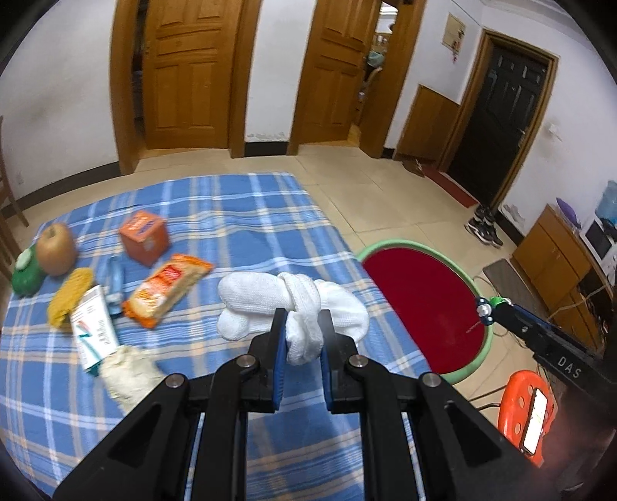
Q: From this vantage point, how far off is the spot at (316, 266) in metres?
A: 0.29
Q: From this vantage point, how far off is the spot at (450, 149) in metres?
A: 2.24
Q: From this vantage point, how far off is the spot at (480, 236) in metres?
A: 1.47
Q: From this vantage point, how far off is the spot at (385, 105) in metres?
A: 1.82
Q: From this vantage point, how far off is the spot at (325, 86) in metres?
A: 1.73
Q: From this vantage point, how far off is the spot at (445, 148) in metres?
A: 2.26
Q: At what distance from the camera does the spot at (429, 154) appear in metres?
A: 2.31
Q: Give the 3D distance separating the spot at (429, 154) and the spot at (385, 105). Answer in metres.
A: 0.88
